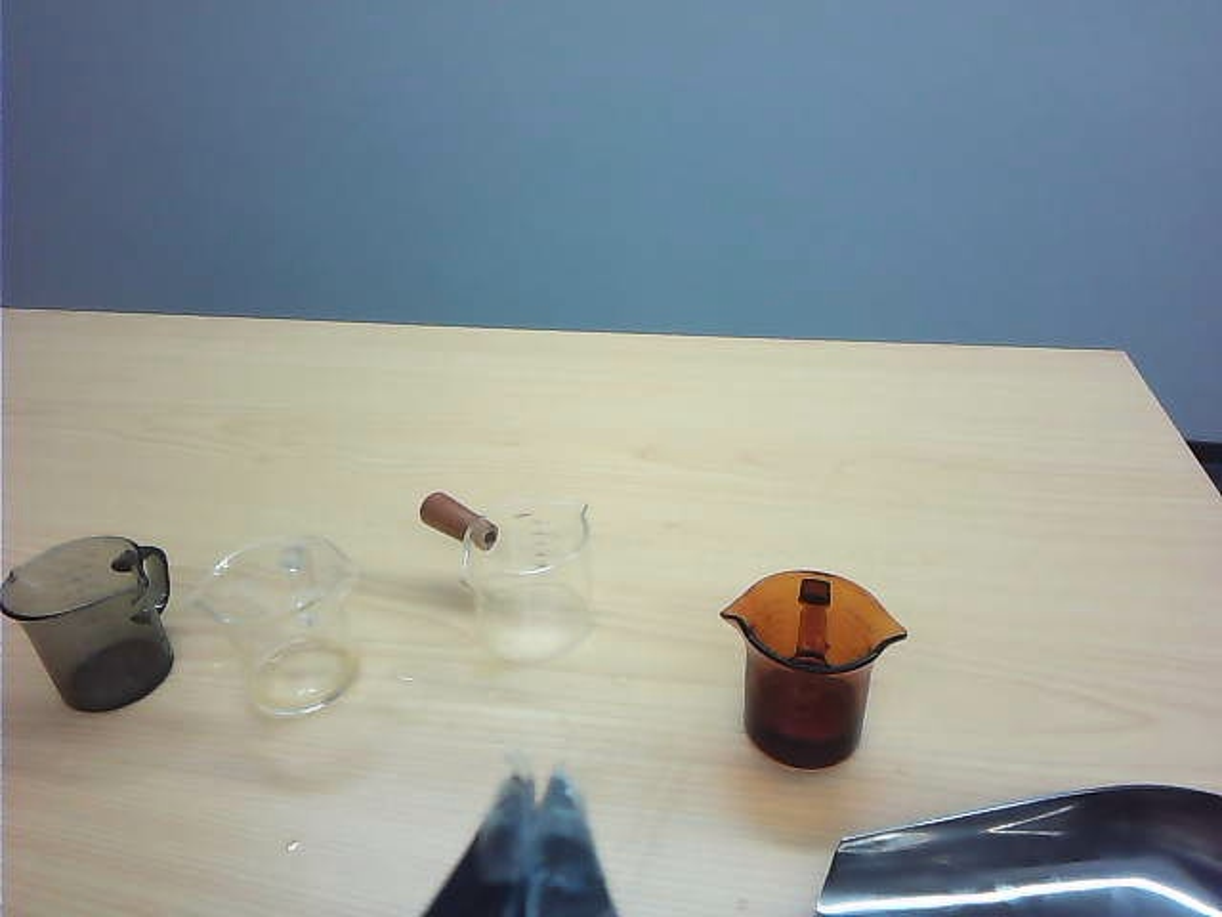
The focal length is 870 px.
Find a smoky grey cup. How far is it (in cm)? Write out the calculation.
Pixel: (86, 619)
Edge pixels: (82, 539), (90, 711)
Span in pixels = √((90 − 82)² + (711 − 539)²) = 172 px
Actual span ≈ 8.0 cm
Distance from the camera = focal length × actual span ÷ span in pixels = 870 × 8.0 ÷ 172 = 40.5 cm
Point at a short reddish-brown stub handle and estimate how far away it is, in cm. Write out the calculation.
Pixel: (461, 522)
Edge pixels: (421, 502), (498, 541)
Span in pixels = √((498 − 421)² + (541 − 502)²) = 86 px
Actual span ≈ 4.7 cm
Distance from the camera = focal length × actual span ÷ span in pixels = 870 × 4.7 ÷ 86 = 47.5 cm
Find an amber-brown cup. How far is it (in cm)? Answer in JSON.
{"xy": [812, 665], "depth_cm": 33.1}
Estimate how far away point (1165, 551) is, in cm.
47.6
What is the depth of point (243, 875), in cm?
32.9
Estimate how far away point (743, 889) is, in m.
0.319
